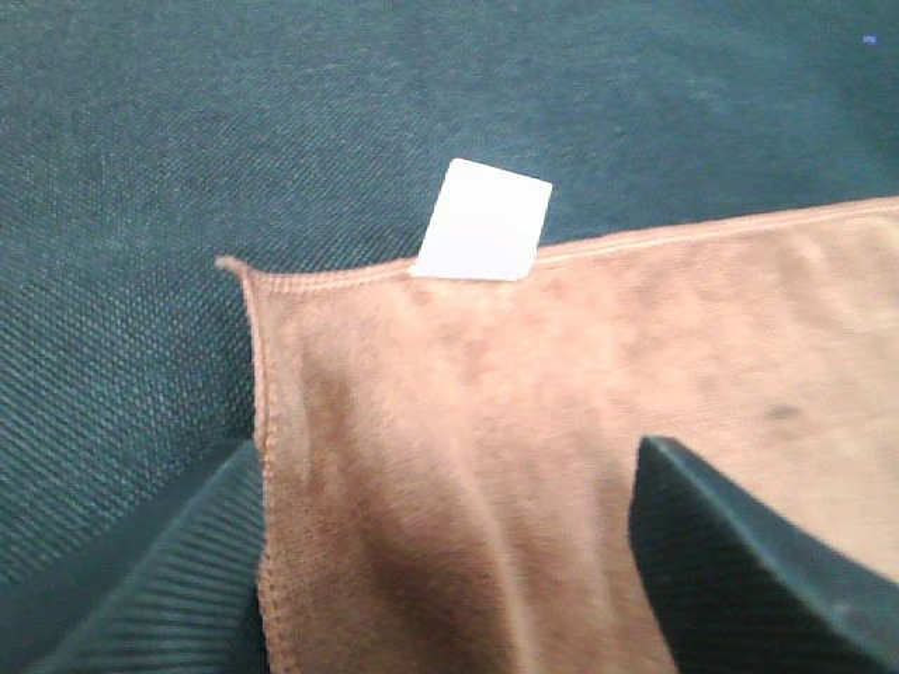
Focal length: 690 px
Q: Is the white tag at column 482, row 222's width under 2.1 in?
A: Yes
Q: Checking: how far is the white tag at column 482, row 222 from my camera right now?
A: 8.0 in
